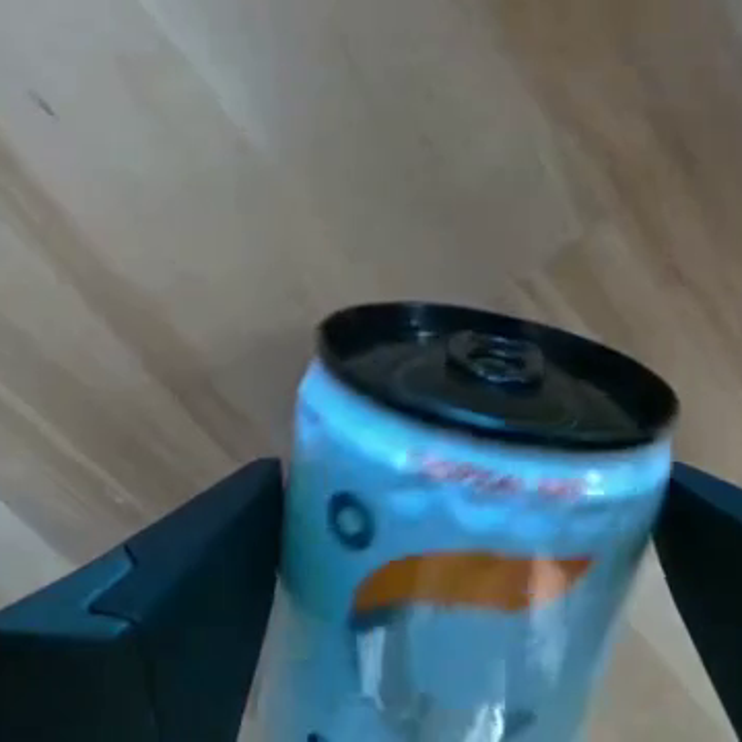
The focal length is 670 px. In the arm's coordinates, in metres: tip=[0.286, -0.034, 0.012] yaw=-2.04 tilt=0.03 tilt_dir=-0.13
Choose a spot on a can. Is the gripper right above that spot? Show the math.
Can: pixel (481, 456)
Spot straight below the gripper: (482, 486)
Error right in the picture ~ -0.003 m
Error up in the picture ~ 0.020 m
Picture right, in the arm's axes = (cos(yaw), sin(yaw)) = (cos(-2.04), sin(-2.04)) = (-0.452, -0.892)
Picture up, in the arm's axes = (-sin(yaw), cos(yaw)) = (0.892, -0.452)
Move = error right * picture right + error up * picture up = -0.003 * (-0.452, -0.892) + 0.020 * (0.892, -0.452) = (0.019, -0.006) m
Target = tip + move = (0.286, -0.034) + (0.019, -0.006) = (0.305, -0.040) m
Distance to move = sqrt(0.019**2 + (-0.006)**2) = 0.01992 m
Lined up (within 0.02 m)? 0.01992 < 0.02, so yes
